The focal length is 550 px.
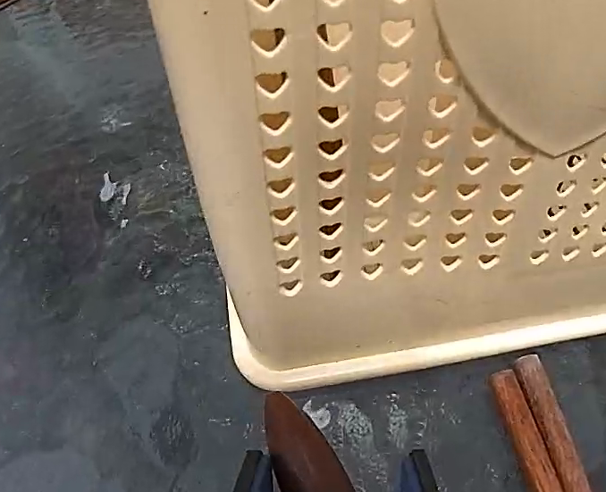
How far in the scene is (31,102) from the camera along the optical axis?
0.272 meters

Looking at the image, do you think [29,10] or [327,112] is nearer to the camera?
[327,112]

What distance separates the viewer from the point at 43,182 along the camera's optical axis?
0.218 meters

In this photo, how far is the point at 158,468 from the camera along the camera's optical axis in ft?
0.427

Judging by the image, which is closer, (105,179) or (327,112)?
(327,112)

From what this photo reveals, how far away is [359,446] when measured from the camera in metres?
0.132

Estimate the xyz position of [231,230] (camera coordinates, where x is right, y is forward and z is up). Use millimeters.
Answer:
(-13, 101, 3)

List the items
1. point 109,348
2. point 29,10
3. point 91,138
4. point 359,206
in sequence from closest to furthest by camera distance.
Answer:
point 359,206, point 109,348, point 91,138, point 29,10

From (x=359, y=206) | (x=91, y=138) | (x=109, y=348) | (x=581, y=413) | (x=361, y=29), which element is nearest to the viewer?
(x=361, y=29)

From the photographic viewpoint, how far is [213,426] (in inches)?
5.44

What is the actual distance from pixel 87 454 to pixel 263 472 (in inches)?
2.33

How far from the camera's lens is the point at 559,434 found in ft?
0.397

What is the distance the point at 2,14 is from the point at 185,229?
14.54 inches

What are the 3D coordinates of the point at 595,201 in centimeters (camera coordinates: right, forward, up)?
(6.2, 10.6, 1.1)

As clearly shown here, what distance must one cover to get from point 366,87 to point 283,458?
3.30 inches

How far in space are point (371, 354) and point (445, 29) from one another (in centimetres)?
9.0

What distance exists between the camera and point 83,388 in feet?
0.485

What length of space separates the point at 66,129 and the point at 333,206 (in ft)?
0.642

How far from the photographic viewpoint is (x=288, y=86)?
78 mm

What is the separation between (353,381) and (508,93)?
0.090 metres

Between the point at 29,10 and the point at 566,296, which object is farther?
the point at 29,10

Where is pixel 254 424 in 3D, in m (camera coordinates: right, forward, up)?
(-0.013, 0.138, -0.046)

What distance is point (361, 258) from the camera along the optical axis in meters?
0.111
